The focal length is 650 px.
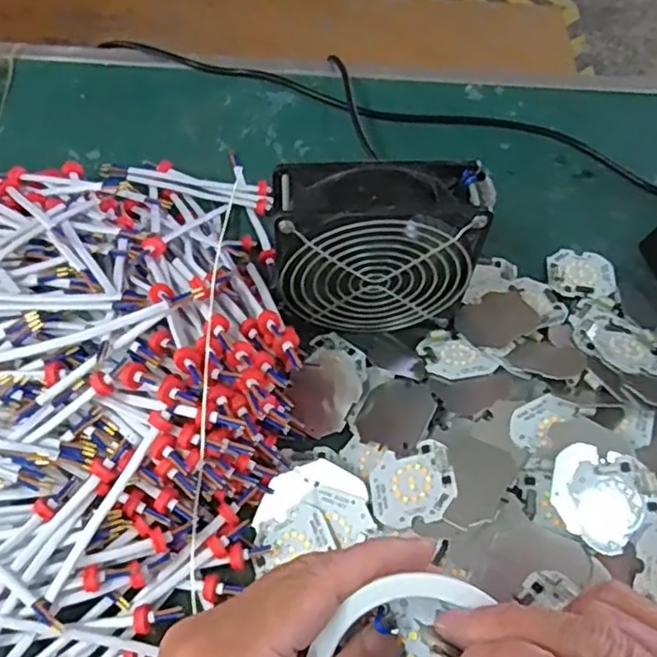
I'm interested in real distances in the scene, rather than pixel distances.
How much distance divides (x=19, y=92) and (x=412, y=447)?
0.450 meters

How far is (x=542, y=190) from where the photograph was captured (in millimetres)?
518

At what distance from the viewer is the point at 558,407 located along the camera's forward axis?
0.374 meters

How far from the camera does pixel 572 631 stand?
171 millimetres

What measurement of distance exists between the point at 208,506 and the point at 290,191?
18.2 centimetres

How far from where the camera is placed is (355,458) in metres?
0.390

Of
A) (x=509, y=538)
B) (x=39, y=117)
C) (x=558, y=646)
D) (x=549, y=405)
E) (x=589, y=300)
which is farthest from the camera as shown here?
(x=39, y=117)

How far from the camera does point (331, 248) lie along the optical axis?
365 millimetres

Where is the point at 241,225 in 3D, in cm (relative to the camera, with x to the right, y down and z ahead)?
(-6.6, -7.8, 49.1)

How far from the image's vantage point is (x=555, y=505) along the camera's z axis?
0.341m

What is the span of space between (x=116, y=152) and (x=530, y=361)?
361 mm

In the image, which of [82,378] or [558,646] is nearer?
[558,646]

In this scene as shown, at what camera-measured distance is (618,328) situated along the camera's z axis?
16.95 inches

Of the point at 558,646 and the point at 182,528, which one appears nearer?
the point at 558,646

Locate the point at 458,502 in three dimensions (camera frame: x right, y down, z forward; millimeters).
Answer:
(68, 91, 339)

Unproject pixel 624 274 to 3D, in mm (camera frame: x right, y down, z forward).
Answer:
(215, -39, 472)

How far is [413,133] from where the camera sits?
54.3 cm

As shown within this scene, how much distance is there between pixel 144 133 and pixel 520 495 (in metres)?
0.403

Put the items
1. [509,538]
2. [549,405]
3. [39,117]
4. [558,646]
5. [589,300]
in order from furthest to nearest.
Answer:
[39,117] > [589,300] > [549,405] > [509,538] > [558,646]

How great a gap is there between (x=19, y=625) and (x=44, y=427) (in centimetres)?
9.7

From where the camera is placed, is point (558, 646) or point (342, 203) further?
point (342, 203)

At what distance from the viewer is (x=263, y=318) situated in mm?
353

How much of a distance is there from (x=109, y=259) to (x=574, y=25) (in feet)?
6.119
